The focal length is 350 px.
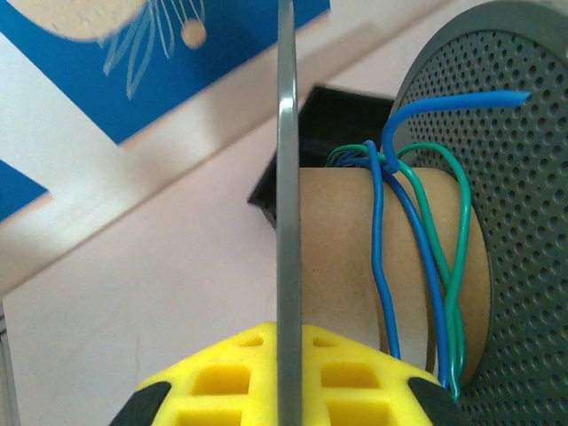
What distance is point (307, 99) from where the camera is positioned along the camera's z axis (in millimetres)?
569

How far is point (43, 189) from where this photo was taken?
53.0cm

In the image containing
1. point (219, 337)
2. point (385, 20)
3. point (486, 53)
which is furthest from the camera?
point (385, 20)

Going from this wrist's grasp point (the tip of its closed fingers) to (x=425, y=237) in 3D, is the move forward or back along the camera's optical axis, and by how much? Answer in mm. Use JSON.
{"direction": "forward", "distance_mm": 23}

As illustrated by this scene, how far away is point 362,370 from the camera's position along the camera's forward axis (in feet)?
0.23

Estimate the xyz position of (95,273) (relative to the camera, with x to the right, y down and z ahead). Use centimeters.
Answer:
(-32.8, 10.6, 60.1)

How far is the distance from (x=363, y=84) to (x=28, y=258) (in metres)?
0.68

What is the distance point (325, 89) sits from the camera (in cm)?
57.0

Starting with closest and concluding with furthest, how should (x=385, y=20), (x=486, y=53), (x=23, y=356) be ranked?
1. (x=486, y=53)
2. (x=23, y=356)
3. (x=385, y=20)

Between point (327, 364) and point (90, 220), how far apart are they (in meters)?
0.65

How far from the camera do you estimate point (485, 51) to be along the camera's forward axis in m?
0.11

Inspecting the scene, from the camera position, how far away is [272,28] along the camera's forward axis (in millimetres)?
549

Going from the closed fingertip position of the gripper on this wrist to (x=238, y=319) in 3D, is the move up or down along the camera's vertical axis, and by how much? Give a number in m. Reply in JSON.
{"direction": "down", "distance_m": 0.121}

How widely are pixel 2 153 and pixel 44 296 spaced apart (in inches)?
10.67

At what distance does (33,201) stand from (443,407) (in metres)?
0.63

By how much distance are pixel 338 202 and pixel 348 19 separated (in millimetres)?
610

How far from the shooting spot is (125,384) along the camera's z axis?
0.50 metres

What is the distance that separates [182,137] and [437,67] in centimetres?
52.8

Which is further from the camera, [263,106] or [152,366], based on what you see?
[263,106]

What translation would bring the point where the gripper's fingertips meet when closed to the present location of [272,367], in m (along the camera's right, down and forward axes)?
(-0.004, -0.005, -0.026)

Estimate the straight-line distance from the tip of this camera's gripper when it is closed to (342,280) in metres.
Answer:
0.03

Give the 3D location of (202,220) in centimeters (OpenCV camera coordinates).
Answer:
(-14.1, 1.4, 60.2)

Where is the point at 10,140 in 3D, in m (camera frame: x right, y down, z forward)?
(-0.362, -0.095, 0.455)

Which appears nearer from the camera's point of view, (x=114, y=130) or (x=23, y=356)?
(x=114, y=130)

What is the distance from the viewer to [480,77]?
114 mm

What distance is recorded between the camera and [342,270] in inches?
4.41

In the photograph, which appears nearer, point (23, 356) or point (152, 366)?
point (152, 366)
